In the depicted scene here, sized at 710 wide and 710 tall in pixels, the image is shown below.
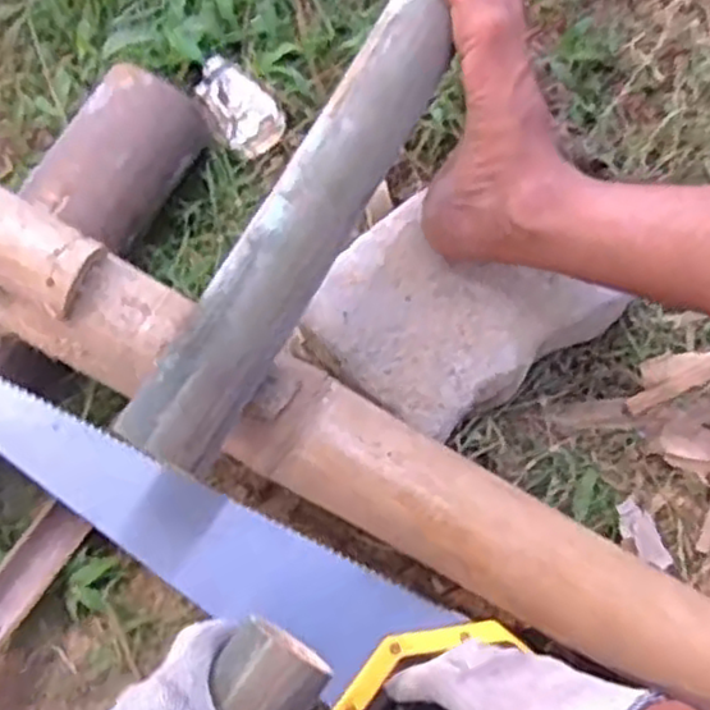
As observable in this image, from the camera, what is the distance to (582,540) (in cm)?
64.4

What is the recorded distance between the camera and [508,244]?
65.8cm

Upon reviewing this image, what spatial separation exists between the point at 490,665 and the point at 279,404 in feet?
0.76

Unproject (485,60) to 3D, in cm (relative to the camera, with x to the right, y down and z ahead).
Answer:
(9.4, -21.0, 63.8)

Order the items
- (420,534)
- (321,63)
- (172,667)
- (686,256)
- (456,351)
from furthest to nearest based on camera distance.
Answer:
1. (321,63)
2. (456,351)
3. (420,534)
4. (686,256)
5. (172,667)

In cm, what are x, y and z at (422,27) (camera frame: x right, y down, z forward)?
(4.9, -23.4, 64.2)

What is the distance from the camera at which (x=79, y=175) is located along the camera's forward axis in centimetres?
75.8

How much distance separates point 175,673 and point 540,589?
0.28m

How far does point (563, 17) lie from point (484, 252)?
0.30 m

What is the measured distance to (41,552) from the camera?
0.71 m

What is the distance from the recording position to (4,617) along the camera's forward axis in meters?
0.70

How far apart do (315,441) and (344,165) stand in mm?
196

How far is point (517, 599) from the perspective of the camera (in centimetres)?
63.9

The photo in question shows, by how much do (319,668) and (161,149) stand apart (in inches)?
19.12

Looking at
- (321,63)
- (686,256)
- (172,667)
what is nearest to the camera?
(172,667)

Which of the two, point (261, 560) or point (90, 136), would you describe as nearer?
point (261, 560)

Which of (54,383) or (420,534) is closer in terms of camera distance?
(420,534)

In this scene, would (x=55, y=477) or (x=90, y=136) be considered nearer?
(x=55, y=477)

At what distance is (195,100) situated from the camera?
0.86 m

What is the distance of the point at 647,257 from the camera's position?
57.8 centimetres

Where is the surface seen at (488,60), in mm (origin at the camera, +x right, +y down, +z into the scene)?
(96, -210, 637)

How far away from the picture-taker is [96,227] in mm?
761

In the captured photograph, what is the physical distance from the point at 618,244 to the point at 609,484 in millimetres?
251
